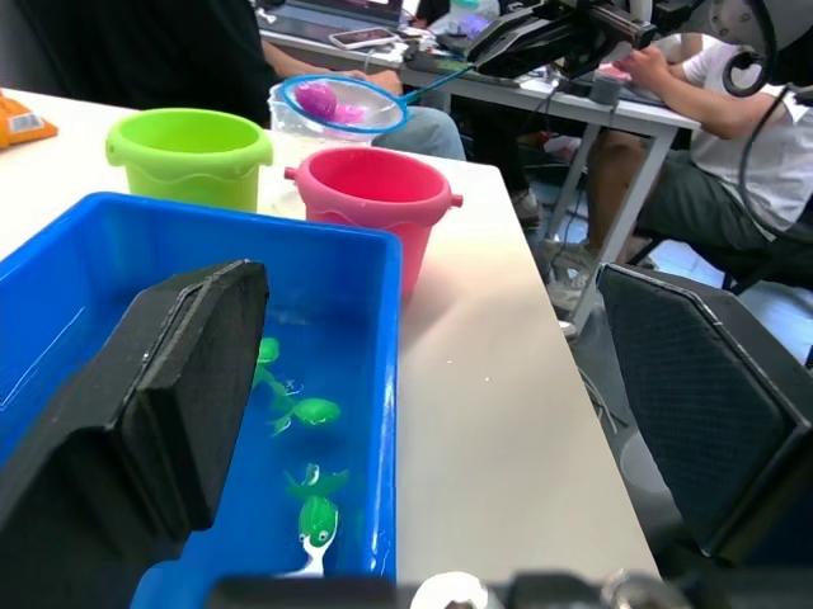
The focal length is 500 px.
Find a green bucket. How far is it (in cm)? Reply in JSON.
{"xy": [184, 155], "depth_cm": 33.6}
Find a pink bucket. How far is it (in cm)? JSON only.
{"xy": [360, 187], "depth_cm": 41.2}
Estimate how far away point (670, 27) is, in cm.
32.8
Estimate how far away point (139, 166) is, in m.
0.337
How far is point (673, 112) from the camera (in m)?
1.209
